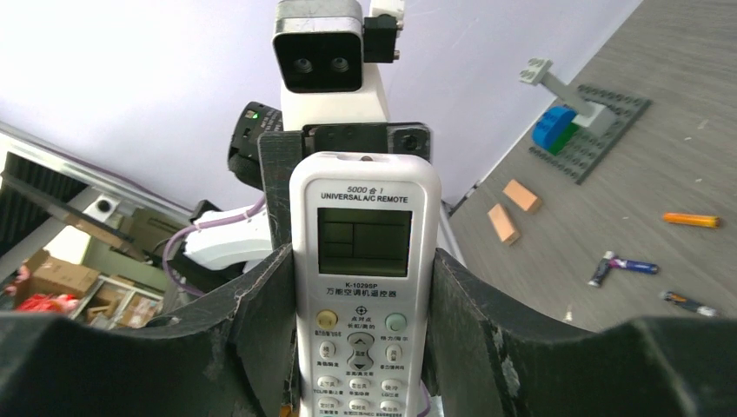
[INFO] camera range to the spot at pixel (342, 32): 16.8 cm.
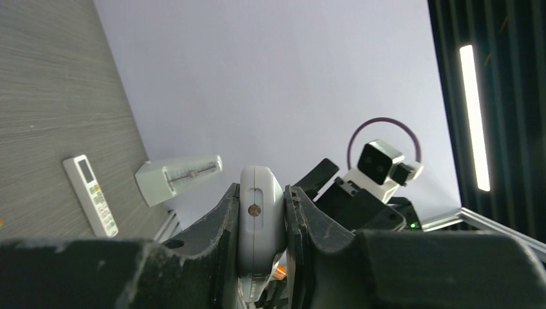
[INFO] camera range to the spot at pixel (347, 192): 33.4 cm.
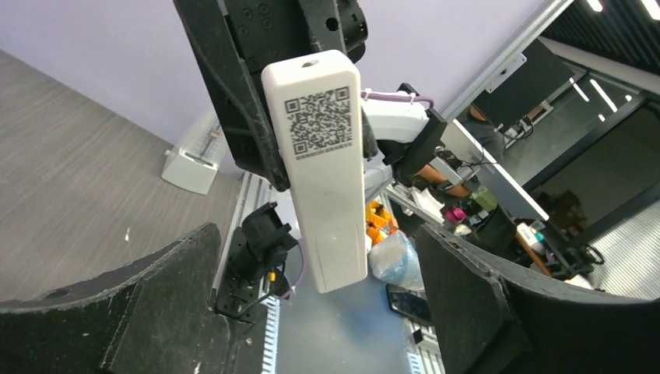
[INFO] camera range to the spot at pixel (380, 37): 69.1 cm.
